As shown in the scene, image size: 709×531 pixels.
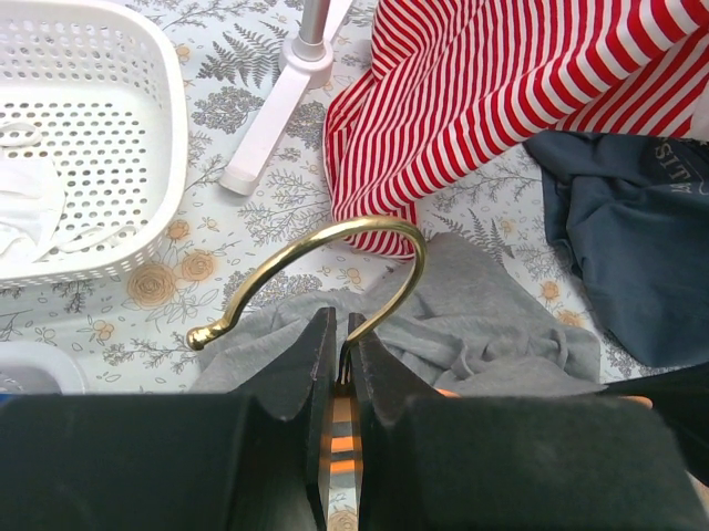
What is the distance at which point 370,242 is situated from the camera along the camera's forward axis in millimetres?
386

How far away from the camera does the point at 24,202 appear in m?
0.36

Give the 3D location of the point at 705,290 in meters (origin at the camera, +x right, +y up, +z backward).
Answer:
(0.330, -0.019, -0.394)

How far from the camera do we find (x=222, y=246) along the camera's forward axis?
1.304ft

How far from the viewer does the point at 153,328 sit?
1.188 feet

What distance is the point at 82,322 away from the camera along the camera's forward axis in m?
0.35

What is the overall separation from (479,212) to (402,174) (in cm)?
19.9

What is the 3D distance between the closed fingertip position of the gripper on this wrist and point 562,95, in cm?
16.6

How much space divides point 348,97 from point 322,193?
4.56 inches

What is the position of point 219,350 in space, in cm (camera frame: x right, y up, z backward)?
(-10.5, -6.7, -36.2)

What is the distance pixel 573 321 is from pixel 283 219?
0.31 meters

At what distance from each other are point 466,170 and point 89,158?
0.34m

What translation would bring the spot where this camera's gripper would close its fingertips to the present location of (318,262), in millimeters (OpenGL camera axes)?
(-24, 24, -262)

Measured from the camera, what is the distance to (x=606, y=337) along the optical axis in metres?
0.45

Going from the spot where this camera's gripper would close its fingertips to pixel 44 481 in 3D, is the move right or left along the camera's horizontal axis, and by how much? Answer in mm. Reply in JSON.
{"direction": "left", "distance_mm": 20}

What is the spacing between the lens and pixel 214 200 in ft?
1.35

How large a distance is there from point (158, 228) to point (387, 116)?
8.53 inches

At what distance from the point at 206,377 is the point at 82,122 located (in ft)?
0.89

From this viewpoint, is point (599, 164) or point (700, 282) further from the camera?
point (599, 164)

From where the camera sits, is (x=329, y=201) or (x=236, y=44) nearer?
(x=329, y=201)

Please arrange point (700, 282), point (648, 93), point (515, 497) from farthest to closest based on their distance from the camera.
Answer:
1. point (700, 282)
2. point (648, 93)
3. point (515, 497)

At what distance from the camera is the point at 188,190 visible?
40.9 centimetres

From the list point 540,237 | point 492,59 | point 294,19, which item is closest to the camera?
point 492,59

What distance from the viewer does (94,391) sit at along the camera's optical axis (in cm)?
33.7

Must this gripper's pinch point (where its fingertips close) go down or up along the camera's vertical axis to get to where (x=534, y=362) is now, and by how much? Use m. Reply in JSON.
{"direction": "down", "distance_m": 0.053}

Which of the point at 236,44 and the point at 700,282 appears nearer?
the point at 700,282

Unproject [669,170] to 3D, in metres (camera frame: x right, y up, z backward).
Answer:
(0.348, 0.106, -0.461)
